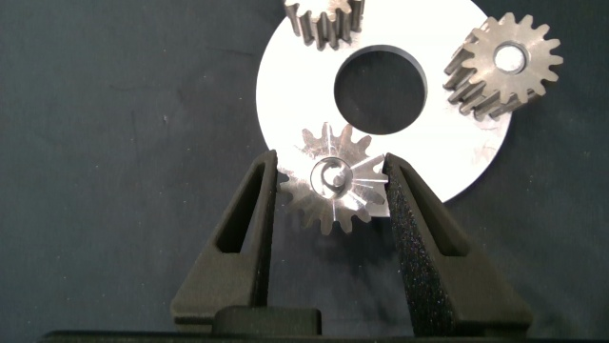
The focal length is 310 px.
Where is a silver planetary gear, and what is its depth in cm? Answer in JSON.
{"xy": [498, 70], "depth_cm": 14.1}
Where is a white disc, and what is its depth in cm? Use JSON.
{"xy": [449, 144], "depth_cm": 17.0}
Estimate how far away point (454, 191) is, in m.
0.168
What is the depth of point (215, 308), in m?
0.065
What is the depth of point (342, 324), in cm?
17.2
